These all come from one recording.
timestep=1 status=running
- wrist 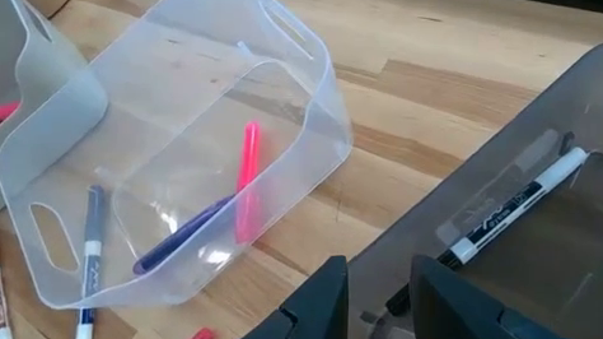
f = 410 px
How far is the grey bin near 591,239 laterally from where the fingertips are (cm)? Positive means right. +11.9
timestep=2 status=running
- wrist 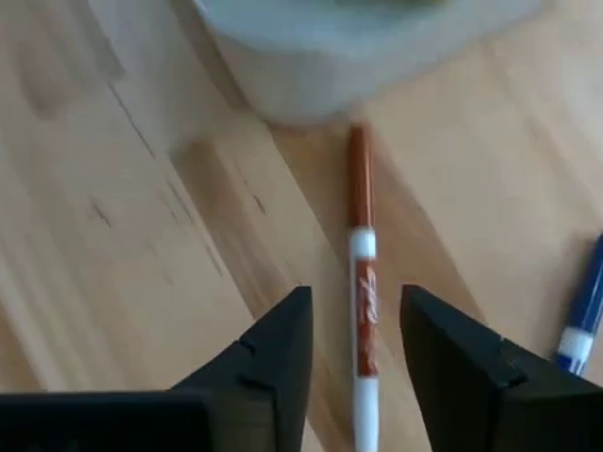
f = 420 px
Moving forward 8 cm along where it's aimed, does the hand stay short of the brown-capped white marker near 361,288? no
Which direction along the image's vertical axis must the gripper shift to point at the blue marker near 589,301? down
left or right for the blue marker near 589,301 right
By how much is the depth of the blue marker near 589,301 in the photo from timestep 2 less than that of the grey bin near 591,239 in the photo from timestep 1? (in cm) 3.9
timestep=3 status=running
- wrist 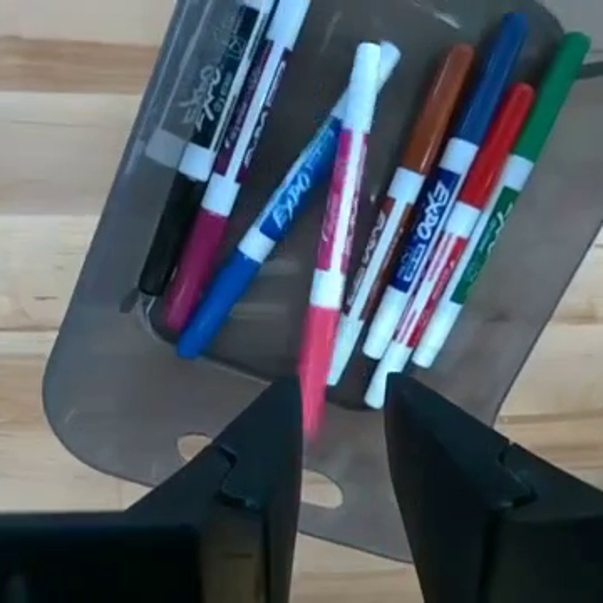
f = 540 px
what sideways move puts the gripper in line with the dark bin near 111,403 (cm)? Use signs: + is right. -8.8
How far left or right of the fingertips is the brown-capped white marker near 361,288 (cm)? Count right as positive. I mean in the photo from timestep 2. +0.7
